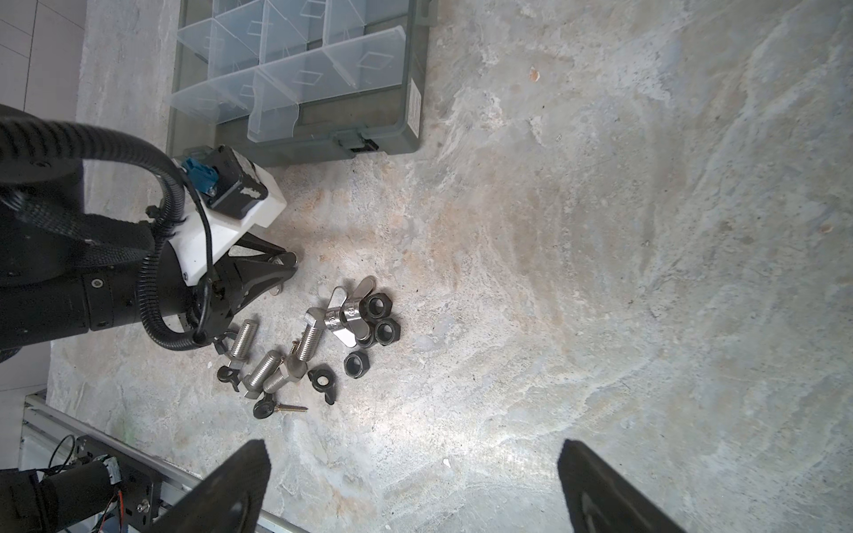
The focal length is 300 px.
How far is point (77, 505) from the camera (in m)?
0.369
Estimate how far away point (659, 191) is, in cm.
20.3
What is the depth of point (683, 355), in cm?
19.4
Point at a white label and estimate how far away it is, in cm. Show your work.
Location: (413, 121)
Opposite edges: (412, 131), (416, 85)
Apparent size = sqrt((416 - 412)^2 + (131 - 85)^2) = 46 px
Physical size: about 3.6 cm
Depth = focal length * physical size / apparent size = 300 * 3.6 / 46 = 23.5 cm
